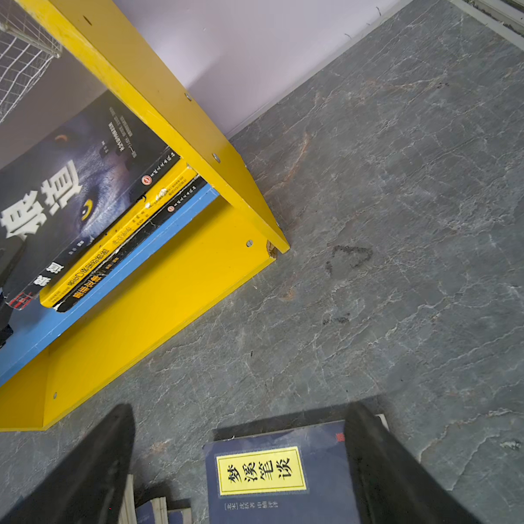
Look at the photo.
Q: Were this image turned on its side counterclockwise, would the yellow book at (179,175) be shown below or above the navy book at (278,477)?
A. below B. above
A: A. below
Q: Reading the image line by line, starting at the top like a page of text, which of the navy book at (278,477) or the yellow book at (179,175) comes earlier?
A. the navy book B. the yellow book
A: B. the yellow book
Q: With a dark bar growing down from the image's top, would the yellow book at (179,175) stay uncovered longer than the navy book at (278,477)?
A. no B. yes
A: A. no
